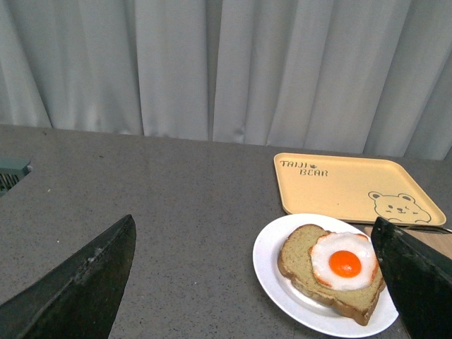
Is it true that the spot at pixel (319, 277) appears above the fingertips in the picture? No.
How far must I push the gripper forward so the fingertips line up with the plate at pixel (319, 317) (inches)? 5.0 in.
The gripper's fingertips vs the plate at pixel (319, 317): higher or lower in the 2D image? Higher.
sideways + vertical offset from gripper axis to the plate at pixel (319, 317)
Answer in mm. 104 mm right and 253 mm down.
